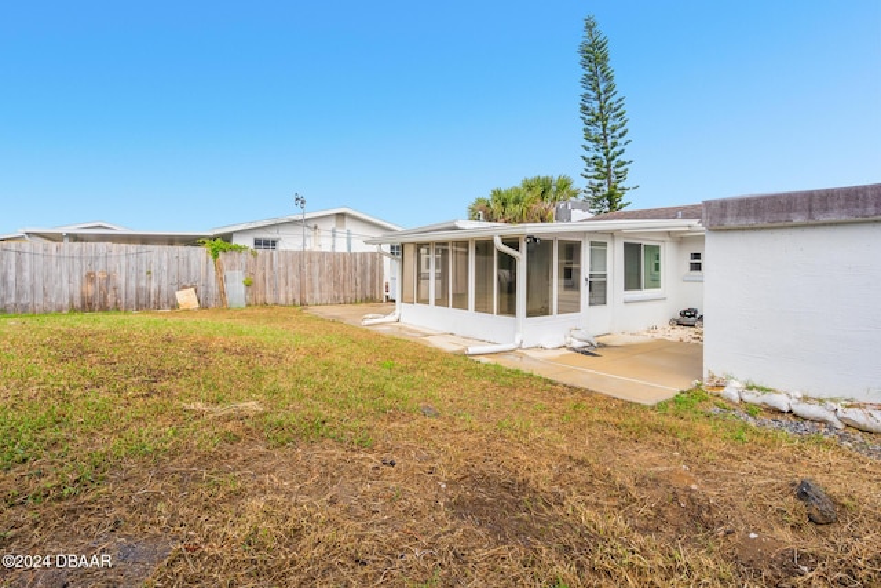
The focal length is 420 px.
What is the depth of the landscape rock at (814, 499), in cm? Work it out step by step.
Endpoints: (803, 478), (829, 524)
Actual span: about 32.8 cm
Span in the image = sqrt((829 - 803)^2 + (524 - 478)^2) = 53 px
Depth = focal length * actual span / span in the image = 420 * 32.8 / 53 = 259.9 cm
